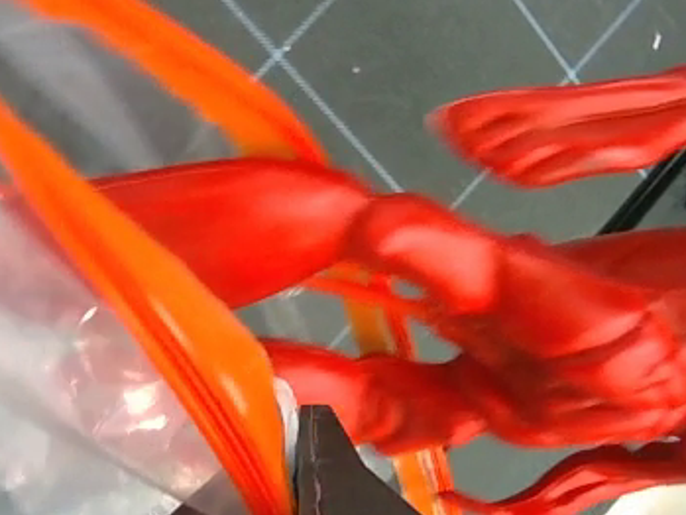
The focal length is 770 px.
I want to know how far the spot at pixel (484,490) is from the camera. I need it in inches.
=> ~15.7 in
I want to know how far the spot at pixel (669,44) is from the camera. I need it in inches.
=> ~16.2 in
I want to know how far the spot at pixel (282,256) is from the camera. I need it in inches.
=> ~5.7 in
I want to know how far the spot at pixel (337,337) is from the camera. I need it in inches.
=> ~14.3 in
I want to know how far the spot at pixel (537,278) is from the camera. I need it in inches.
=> ~5.6 in
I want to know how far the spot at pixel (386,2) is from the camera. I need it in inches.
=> ~13.9 in
